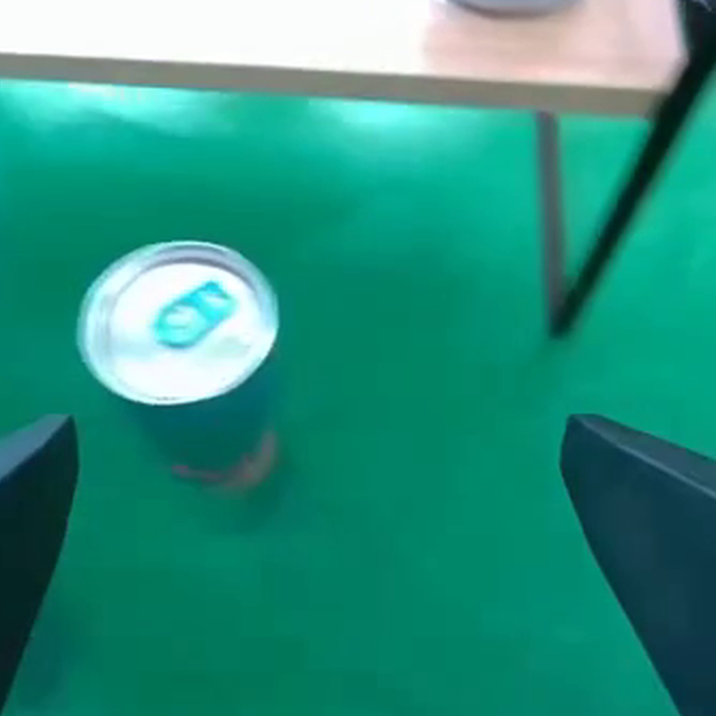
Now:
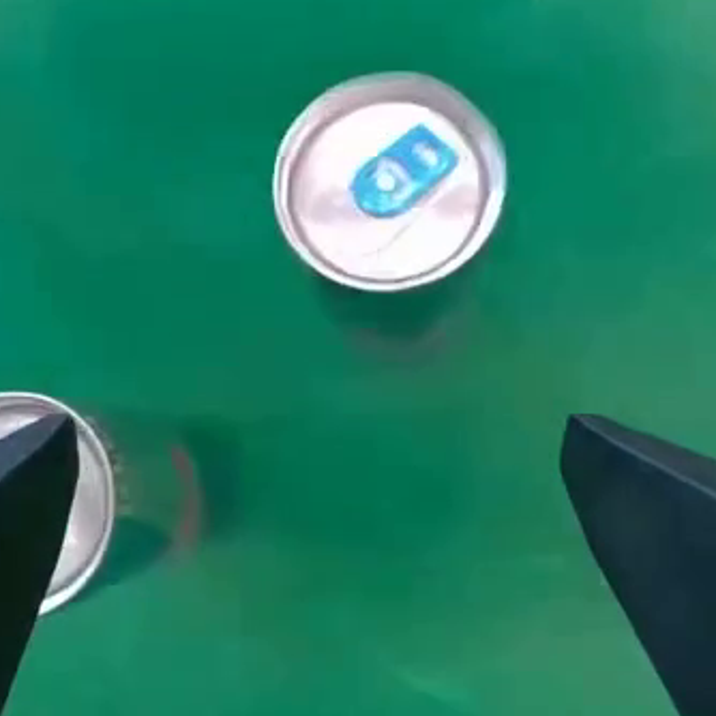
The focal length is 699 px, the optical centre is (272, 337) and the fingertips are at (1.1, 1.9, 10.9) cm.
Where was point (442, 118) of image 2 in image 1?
[230, 276]
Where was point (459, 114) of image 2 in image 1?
[243, 273]
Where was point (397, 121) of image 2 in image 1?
[193, 277]
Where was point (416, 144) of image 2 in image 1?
[209, 294]
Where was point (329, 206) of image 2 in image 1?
[132, 339]
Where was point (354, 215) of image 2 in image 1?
[154, 346]
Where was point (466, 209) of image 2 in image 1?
[247, 343]
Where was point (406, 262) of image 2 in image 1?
[193, 385]
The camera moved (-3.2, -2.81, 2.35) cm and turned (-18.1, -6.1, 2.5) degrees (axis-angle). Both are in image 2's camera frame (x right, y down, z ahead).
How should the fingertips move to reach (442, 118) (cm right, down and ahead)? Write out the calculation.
In image 1: (230, 276)
Lens distortion: small
Without the rotation = (230, 276) rotated by (18.1, 6.1, -2.5) degrees = (297, 40)
Parallax in x = 297 - 442 = -145 px
Pixels from centre = 297 - 272 = 25 px
Depth = (focal length · move right - pixels from centre · move ahead) / parallax = (699 · (-3.2) - 25 · 2.35) / (-145) = (-2236.8 - 58.75) / (-145) = -2295.55 / (-145) = 15.8 cm
Right of the camera = (x - centre x) · depth / focal length = (442 - 272) · 15.8 / 699 = 3.8 cm
Down from the camera = (y - centre y) · depth / focal length = (118 - 337) · 15.8 / 699 = -5.0 cm
From the fingertips = (right, down, depth) - fingertips = (3.8, -5.0, 15.8) - (1.1, 1.9, 10.9) = (2.7, -6.9, 4.9) cm
Between the fingers? no
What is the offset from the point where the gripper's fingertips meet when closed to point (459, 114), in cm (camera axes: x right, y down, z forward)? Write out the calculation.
In image 1: (243, 273)
Lens distortion: small
Without the rotation = (243, 273) rotated by (18.1, 6.1, -2.5) degrees = (311, 35)
Parallax in x = 311 - 459 = -148 px
Pixels from centre = 311 - 272 = 39 px
Depth = (focal length · move right - pixels from centre · move ahead) / parallax = (699 · (-3.2) - 39 · 2.35) / (-148) = (-2236.8 - 91.65) / (-148) = -2328.45 / (-148) = 15.7 cm
Right of the camera = (x - centre x) · depth / focal length = (459 - 272) · 15.7 / 699 = 4.2 cm
Down from the camera = (y - centre y) · depth / focal length = (114 - 337) · 15.7 / 699 = -5.0 cm
From the fingertips = (right, down, depth) - fingertips = (4.2, -5.0, 15.7) - (1.1, 1.9, 10.9) = (3.1, -6.9, 4.8) cm
Between the fingers? no
